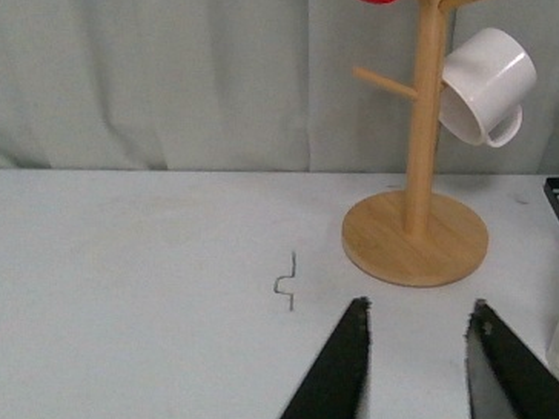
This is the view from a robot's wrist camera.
If you measured straight from the spot at column 436, row 237 to the spot at column 387, row 174 with a ruler, what would you get? Give it in cm. Tell me briefly. Answer: ~12.8 centimeters
Relative to the spot at column 33, row 264, how far back does the spot at column 387, row 174 sit? Give it in cm. Tell me briefly. Answer: 9.0 centimeters, approximately.
So is the spot at column 191, row 373 further from the camera than 20 centimeters, would you say? Write 1 for yes and 0 for no. Answer: 1
